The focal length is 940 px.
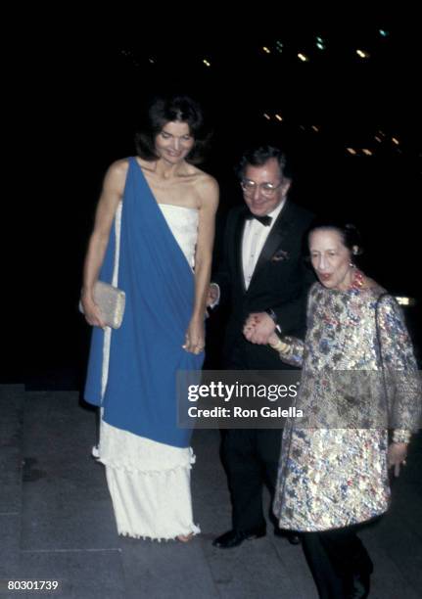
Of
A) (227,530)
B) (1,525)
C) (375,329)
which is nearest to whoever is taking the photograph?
(375,329)

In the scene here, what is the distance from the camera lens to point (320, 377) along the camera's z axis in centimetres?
297

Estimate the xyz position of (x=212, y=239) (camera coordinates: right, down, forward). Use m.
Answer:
(0.01, -0.23, 3.52)

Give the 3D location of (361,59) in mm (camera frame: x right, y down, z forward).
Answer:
(7842, -12502, 48750)

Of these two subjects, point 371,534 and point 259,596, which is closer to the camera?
point 259,596

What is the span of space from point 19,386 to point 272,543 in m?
1.71

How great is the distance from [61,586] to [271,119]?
1476 inches

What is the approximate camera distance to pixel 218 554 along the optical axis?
3777 millimetres

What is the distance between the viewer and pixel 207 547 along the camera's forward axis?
3.82 meters

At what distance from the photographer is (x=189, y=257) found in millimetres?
3500

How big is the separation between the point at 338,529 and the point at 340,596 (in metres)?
0.26

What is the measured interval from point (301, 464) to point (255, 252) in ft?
3.24

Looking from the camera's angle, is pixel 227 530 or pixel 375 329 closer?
pixel 375 329

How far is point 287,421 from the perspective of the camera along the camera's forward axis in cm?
309

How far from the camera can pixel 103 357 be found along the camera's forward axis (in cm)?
365

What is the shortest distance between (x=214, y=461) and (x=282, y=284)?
1.56m

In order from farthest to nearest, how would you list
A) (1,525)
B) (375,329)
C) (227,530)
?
1. (227,530)
2. (1,525)
3. (375,329)

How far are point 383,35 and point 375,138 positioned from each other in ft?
31.2

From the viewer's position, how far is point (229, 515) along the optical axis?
4211 mm

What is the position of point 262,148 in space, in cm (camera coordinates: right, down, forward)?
(19, -55, 339)

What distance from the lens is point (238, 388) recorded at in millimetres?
3758

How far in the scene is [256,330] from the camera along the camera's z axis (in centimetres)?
326
